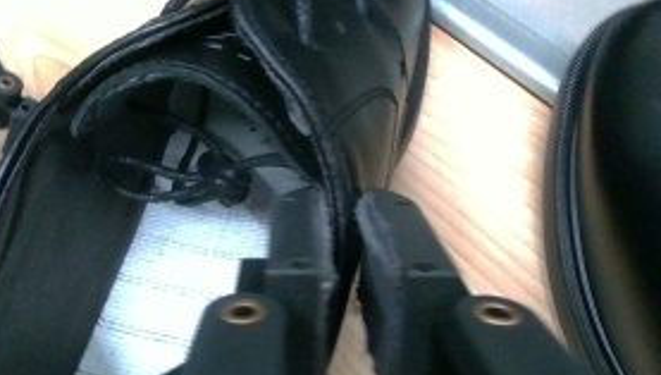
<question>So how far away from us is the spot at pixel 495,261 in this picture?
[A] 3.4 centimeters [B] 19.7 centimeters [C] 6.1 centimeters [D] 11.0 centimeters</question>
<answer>[B] 19.7 centimeters</answer>
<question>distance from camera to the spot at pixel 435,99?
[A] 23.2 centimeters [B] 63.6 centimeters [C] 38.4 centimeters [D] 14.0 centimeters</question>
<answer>[A] 23.2 centimeters</answer>
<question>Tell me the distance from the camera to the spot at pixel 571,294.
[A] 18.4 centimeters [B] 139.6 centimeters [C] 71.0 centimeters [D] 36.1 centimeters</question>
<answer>[A] 18.4 centimeters</answer>
